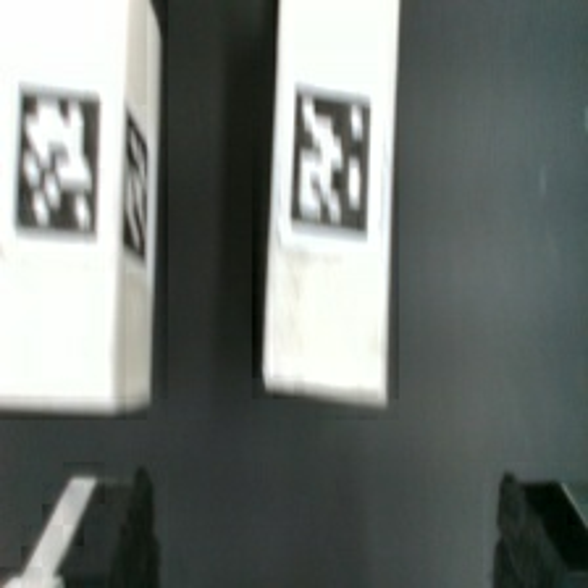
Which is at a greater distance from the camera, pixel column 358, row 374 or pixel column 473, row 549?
The more distant is pixel column 473, row 549.

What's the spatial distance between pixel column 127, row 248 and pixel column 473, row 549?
Roughly 116 mm in a straight line.

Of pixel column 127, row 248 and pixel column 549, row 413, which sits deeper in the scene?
Pixel column 549, row 413 is farther.

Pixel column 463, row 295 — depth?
It's roughly 137 mm from the lens.

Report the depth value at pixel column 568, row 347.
Roughly 138 mm.

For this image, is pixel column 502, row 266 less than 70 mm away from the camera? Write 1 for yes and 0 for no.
0

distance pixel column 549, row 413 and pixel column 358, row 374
77 mm

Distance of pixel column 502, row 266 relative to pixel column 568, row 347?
Estimated: 27 mm.

